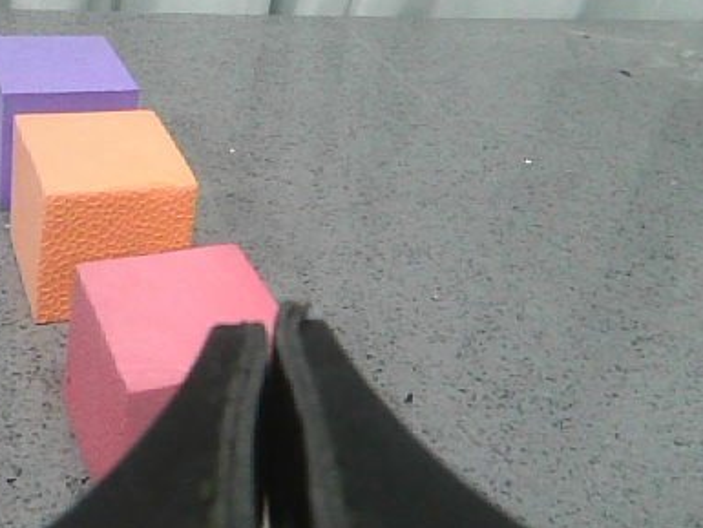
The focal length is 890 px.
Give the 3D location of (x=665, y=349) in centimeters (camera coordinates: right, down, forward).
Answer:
(13.9, 3.7, 42.3)

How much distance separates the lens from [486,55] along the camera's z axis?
689mm

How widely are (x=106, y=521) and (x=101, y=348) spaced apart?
201 mm

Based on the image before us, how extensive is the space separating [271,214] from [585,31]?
1.493 feet

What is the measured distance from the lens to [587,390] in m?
0.39

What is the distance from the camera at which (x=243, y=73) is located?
0.57 meters

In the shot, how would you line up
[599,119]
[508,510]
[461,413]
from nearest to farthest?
1. [508,510]
2. [461,413]
3. [599,119]

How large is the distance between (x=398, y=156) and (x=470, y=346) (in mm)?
164

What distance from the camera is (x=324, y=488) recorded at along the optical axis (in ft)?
0.26

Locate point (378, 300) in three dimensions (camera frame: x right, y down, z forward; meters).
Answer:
(0.012, 0.016, 0.405)

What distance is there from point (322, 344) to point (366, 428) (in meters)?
0.02

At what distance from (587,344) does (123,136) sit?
0.724ft

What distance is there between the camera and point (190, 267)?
11.64 inches

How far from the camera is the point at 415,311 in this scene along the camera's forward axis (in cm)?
40.4

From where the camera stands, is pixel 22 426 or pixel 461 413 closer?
pixel 22 426

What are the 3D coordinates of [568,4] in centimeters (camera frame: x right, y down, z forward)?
(19.4, -23.2, 80.5)

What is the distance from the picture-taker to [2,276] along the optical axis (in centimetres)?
36.1

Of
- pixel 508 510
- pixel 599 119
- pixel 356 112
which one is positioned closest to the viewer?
pixel 508 510

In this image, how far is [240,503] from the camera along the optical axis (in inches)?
3.14

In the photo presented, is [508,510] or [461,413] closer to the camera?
[508,510]

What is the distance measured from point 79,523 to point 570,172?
50.9 cm

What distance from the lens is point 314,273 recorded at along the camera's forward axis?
411 millimetres

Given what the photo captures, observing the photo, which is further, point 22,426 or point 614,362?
point 614,362
